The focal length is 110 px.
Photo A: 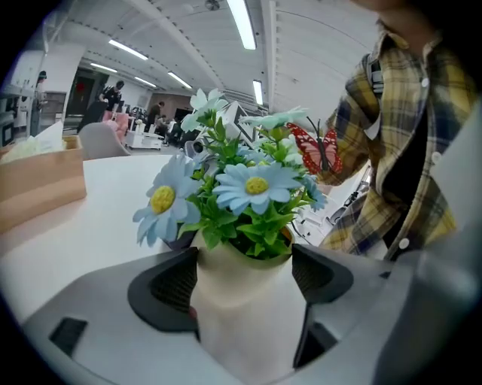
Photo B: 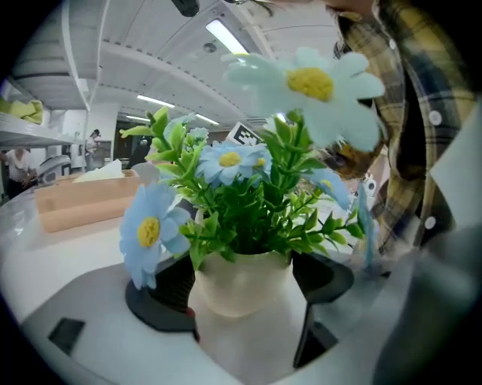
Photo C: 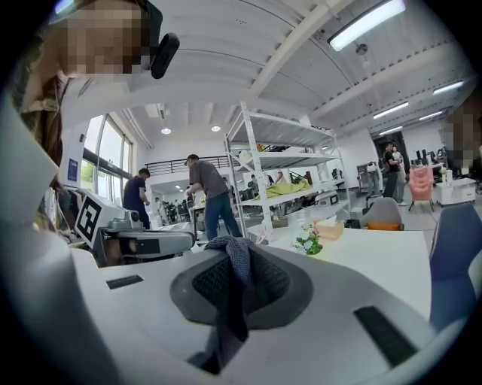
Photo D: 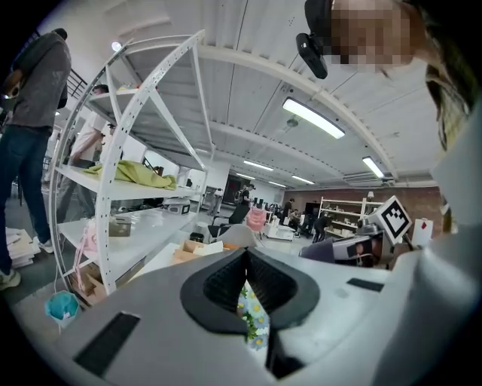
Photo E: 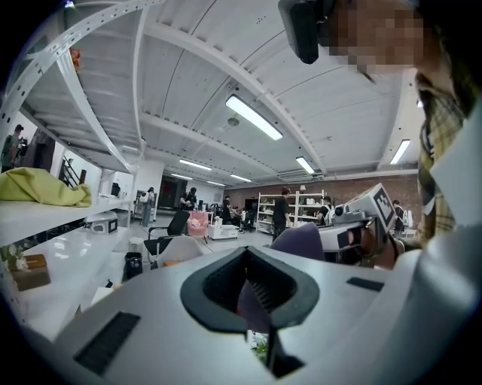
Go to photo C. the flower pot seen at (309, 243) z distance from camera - 0.37 m.
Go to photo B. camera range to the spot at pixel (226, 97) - 2.91 m.
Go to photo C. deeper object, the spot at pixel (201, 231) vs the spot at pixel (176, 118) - The spot at pixel (176, 118).
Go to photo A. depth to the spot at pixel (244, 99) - 3.50 m.
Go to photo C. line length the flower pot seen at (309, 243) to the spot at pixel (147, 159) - 8.23 m.
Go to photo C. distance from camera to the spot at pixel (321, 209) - 1.63 m.
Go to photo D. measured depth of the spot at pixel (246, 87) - 1.52 m.
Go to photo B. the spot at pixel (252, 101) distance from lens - 2.99 m.
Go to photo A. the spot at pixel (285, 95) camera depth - 2.54 m.
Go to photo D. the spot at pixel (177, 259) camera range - 0.39 m.
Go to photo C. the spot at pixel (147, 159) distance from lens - 5.54 m.
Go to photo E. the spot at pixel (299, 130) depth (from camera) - 2.04 m.
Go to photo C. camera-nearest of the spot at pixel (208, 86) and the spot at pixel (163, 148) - The spot at pixel (208, 86).
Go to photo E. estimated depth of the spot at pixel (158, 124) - 2.00 m.
